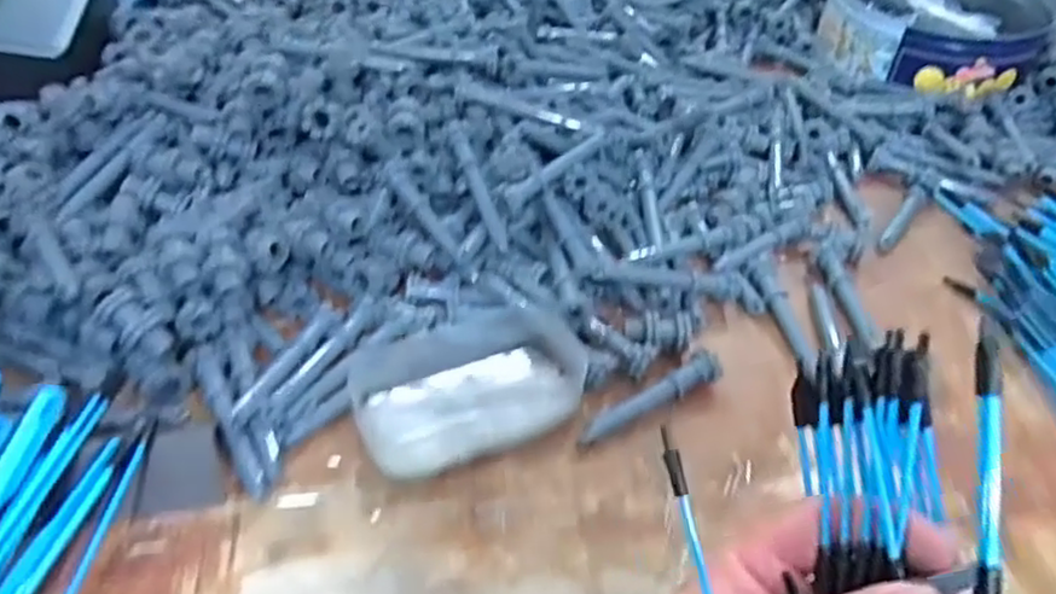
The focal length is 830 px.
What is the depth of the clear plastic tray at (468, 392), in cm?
44.4
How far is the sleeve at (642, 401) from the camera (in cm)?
45.0
